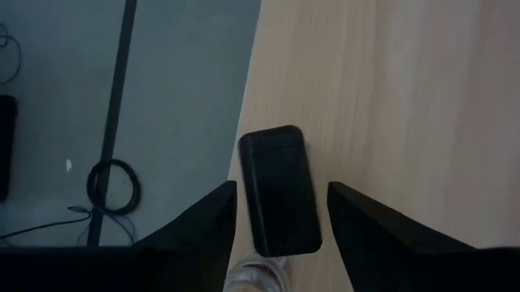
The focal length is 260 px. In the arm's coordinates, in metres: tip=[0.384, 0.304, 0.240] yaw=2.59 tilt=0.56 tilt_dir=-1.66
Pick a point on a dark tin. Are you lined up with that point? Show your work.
Dark tin: at (279, 191)
Spot straight below the gripper: (286, 194)
Error right in the image: about -0.002 m
Error up in the image: about 0.001 m
Image right, in the arm's axes = (cos(yaw), sin(yaw)) = (cos(2.59), sin(2.59)) = (-0.852, 0.524)
Image up, in the arm's axes = (-sin(yaw), cos(yaw)) = (-0.524, -0.852)
Move = error right * image right + error up * image up = -0.002 * (-0.852, 0.524) + 0.001 * (-0.524, -0.852) = (0.001, -0.002) m
Target = tip + move = (0.384, 0.304) + (0.001, -0.002) = (0.385, 0.302) m
Length of the move = sqrt(0.001^2 + (-0.002)^2) = 0.002 m
Lined up (within 0.02 m)? 0.002 < 0.02, so yes
